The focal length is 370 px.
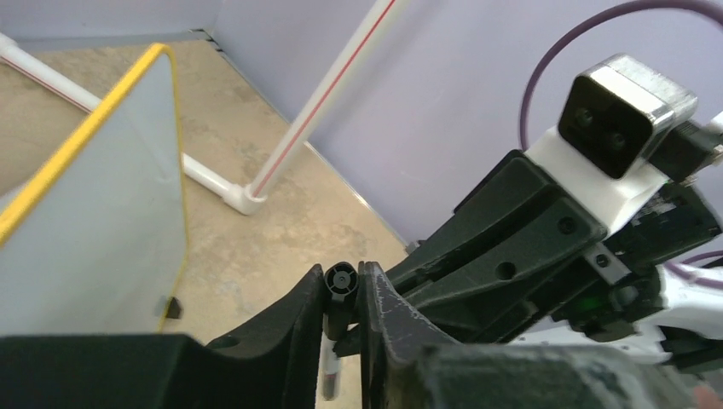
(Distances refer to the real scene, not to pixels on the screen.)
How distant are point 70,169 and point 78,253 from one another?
4.9cm

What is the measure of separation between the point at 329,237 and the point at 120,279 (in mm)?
400

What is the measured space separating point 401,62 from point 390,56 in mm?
22

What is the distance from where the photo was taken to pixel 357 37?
14.27 inches

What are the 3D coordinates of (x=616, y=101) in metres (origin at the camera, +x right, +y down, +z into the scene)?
(0.102, -0.043, 0.148)

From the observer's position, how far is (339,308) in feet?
0.423

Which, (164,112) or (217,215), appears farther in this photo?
(217,215)

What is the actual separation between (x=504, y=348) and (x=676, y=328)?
0.519m

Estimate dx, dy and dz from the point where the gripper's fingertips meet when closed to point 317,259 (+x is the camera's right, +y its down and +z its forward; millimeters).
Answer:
(-73, 60, 453)

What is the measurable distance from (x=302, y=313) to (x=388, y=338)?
2.6 cm

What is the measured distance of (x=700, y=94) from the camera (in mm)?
511

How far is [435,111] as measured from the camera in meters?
0.674

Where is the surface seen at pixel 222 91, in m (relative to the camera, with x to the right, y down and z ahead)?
(-0.274, -0.219, 0.687)

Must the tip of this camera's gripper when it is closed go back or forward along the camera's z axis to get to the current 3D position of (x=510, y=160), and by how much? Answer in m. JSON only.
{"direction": "forward", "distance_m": 0.033}

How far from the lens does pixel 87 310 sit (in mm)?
218

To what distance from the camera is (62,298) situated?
0.186 m

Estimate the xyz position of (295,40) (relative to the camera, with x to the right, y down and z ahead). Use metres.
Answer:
(-0.145, -0.337, 0.733)

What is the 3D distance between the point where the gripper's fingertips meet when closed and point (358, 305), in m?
0.024

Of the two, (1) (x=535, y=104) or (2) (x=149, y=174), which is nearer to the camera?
(2) (x=149, y=174)

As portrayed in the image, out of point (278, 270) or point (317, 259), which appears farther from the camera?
point (317, 259)

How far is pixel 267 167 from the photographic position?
0.492 metres

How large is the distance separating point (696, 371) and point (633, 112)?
0.450 meters

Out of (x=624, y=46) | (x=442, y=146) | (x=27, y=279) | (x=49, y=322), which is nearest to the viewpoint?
(x=27, y=279)

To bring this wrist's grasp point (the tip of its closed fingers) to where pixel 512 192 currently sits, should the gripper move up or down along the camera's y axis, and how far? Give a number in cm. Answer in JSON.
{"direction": "up", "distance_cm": 3.1}

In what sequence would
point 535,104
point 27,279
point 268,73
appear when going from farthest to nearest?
point 268,73 → point 535,104 → point 27,279

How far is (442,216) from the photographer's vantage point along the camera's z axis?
758 millimetres

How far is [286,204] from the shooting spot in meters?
0.625
